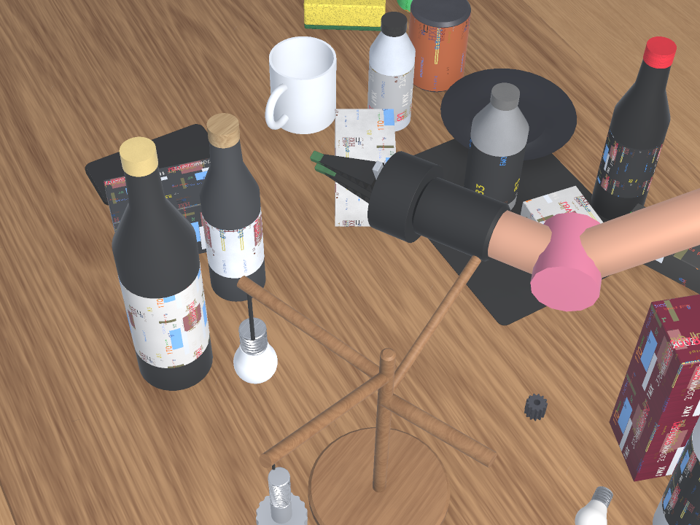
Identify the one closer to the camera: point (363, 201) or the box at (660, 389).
The box at (660, 389)
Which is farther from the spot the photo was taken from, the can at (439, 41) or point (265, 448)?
The can at (439, 41)
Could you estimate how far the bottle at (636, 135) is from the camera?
1.19 m
